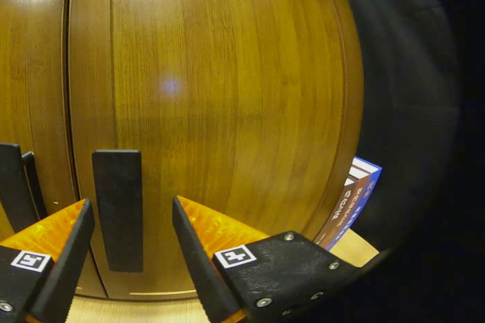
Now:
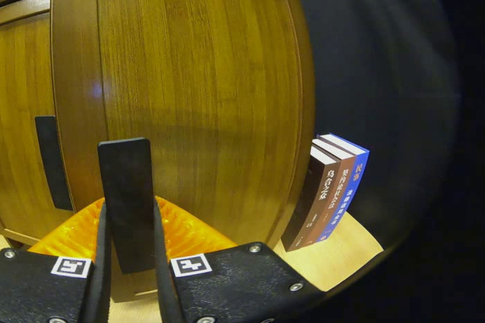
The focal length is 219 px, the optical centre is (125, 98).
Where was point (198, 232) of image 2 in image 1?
on the gripper
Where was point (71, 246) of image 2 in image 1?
on the gripper
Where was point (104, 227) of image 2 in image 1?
on the gripper
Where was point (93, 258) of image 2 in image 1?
on the gripper
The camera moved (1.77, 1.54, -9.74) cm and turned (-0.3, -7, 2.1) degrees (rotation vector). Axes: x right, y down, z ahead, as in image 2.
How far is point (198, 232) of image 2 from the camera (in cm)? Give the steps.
In image 1: it moves with the camera, so can't triangulate
Depth by eye ≈ 8.8 cm
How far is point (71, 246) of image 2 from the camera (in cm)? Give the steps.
In image 1: it moves with the camera, so can't triangulate
Depth by eye ≈ 7.9 cm
